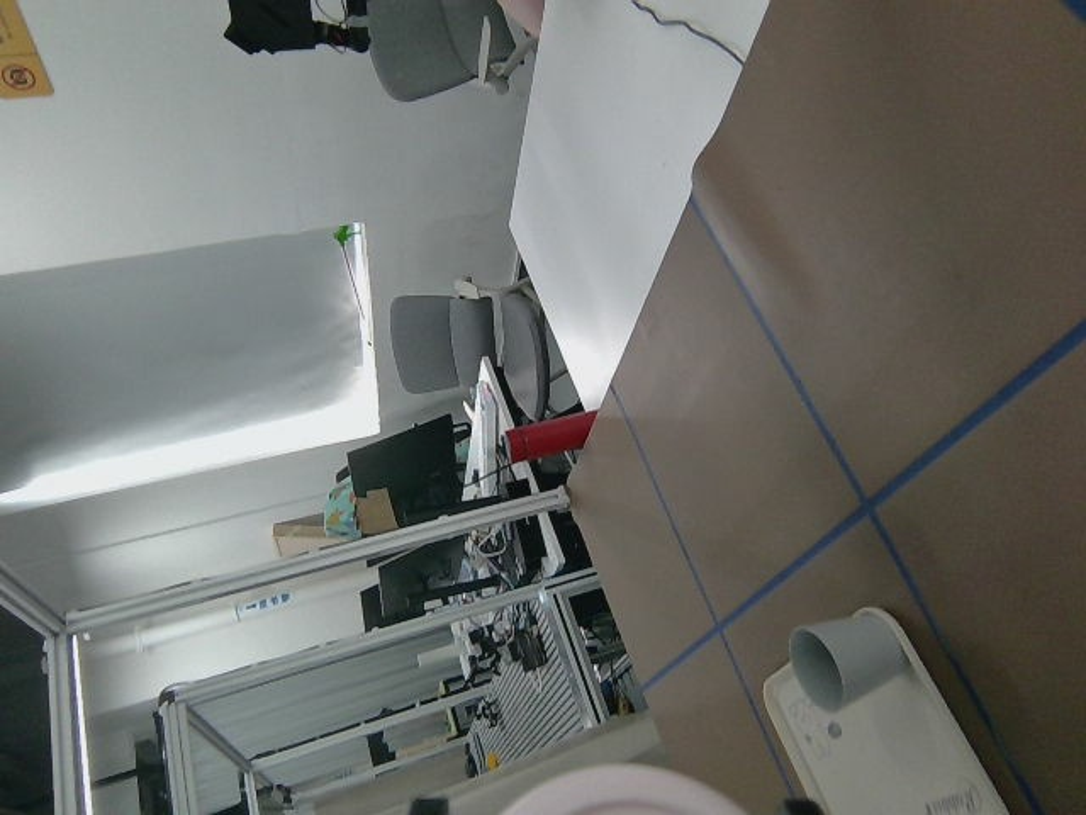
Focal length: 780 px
Input: What's the span of the cup at (842, 657) along its longest direction? Answer in a sentence.
Output: From one end to the other, the cup at (842, 657) is roughly 102 mm.
Input: How far away from the viewer does the cup at (842, 657) sit? Answer in a sentence.
Output: The cup at (842, 657) sits 715 mm from the camera.
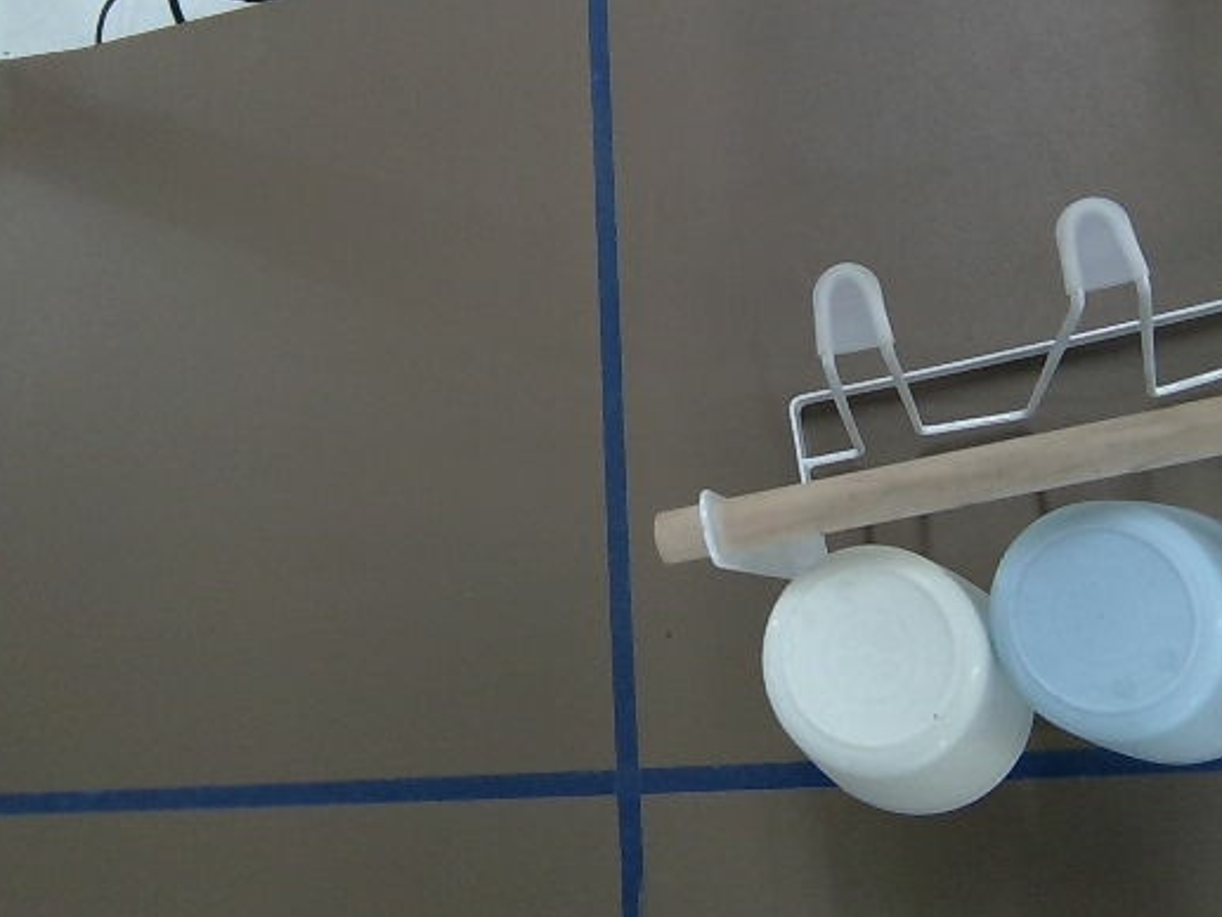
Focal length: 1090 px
Input: How far away from the viewer does the IKEA cup at (892, 691) sit? Answer in a sentence.
Output: The IKEA cup at (892, 691) sits 264 mm from the camera.
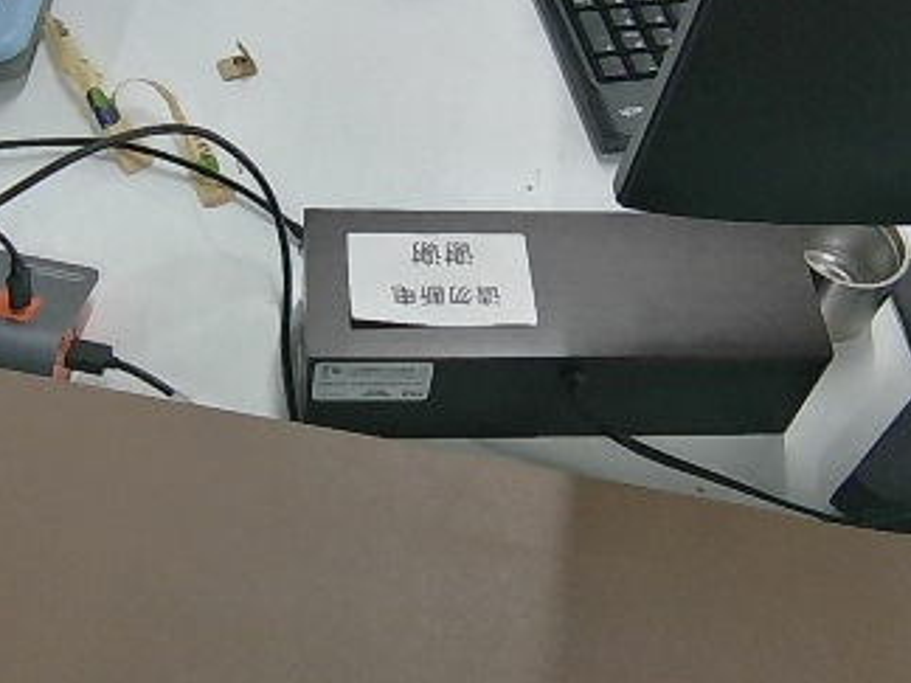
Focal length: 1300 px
Input: How far away from the viewer does the black box at (687, 330) sit? Answer in a sentence.
Output: The black box at (687, 330) sits 560 mm from the camera.
